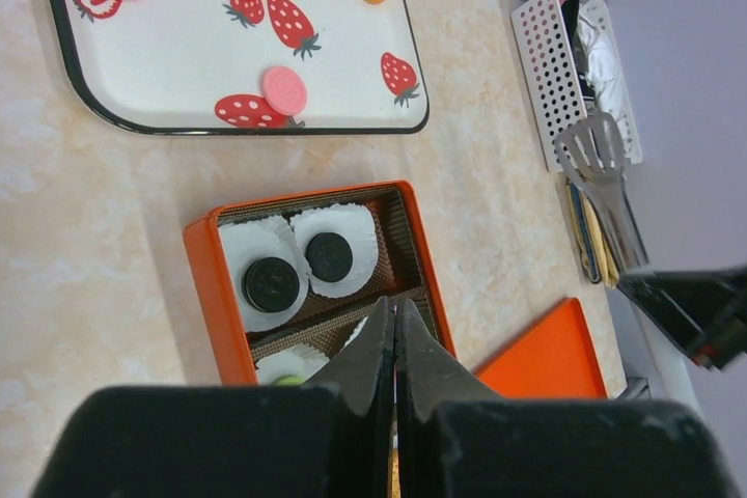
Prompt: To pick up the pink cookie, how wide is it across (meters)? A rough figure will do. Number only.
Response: 0.05

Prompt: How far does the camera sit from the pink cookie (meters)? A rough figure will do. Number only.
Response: 0.41

